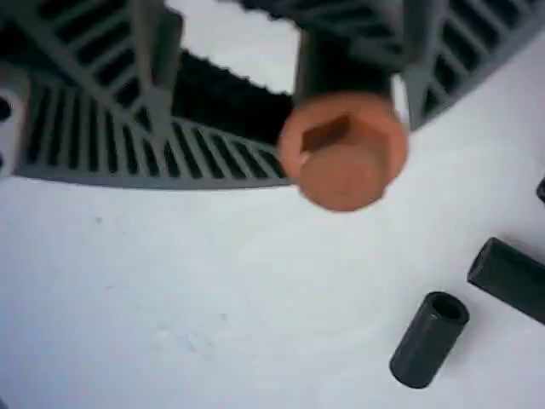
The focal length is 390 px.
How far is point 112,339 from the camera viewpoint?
22.1cm

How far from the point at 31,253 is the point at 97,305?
49 mm

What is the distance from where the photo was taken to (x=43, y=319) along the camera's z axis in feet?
0.708

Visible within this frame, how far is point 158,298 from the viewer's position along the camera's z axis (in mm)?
236

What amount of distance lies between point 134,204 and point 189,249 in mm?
47

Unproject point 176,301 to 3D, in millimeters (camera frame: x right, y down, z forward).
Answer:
(-53, 62, 238)

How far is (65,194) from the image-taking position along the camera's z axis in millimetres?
242

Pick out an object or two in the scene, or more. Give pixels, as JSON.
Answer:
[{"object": "copper bolt", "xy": [344, 153]}, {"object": "black sleeve", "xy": [341, 69]}]

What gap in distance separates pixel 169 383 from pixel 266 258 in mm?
95

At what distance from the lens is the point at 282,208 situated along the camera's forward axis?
0.281 meters

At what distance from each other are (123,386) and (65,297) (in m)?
0.060

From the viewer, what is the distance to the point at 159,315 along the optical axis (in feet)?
0.764

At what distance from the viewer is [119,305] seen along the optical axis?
0.751 ft

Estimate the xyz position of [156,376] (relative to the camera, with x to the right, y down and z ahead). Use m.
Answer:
(-0.060, 0.099, 0.219)

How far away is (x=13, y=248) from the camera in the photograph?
0.735ft
